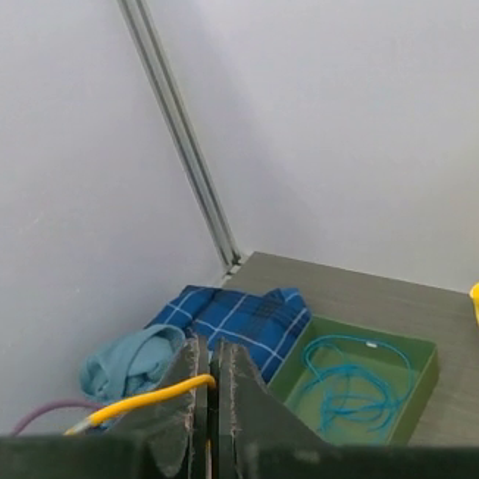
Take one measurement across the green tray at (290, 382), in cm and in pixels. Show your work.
Physical span ≈ 19.6 cm
Opposite edges: (280, 369), (425, 402)
Apparent span = √((425 - 280)² + (402 - 369)²) = 149 px
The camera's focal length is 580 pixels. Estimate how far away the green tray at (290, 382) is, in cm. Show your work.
Distance = focal length · physical span / apparent span = 580 · 19.6 / 149 = 76.3 cm
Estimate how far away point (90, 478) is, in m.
0.037
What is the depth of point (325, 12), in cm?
69.5
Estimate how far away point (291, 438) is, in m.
0.084
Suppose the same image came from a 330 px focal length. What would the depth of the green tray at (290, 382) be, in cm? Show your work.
Distance = focal length · physical span / apparent span = 330 · 19.6 / 149 = 43.4 cm
